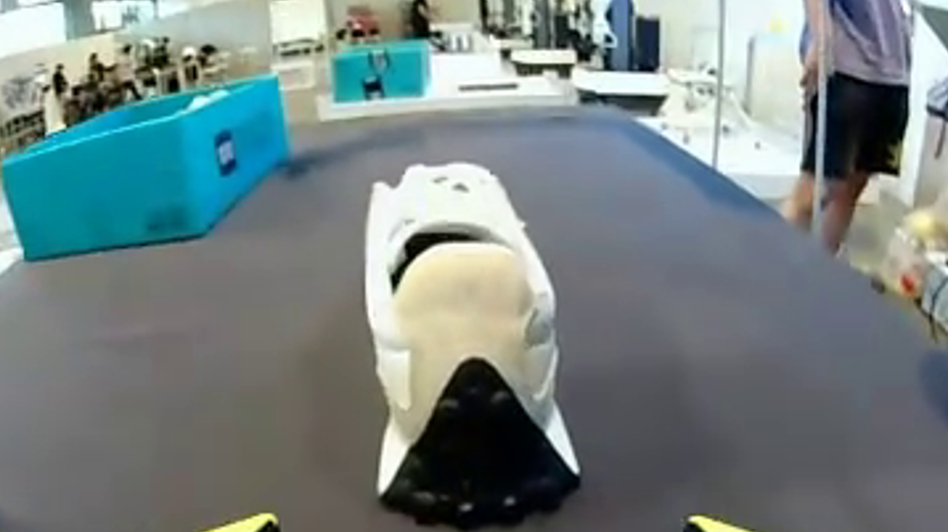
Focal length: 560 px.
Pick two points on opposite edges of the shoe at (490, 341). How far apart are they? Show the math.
Actual size ≈ 7.3 cm
Edge pixels: (375, 349), (555, 338)
Size in the image = √((555 - 375)² + (349 - 338)²) = 180 px
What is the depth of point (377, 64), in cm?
157.4
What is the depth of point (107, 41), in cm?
506.0
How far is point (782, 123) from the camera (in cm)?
336.4
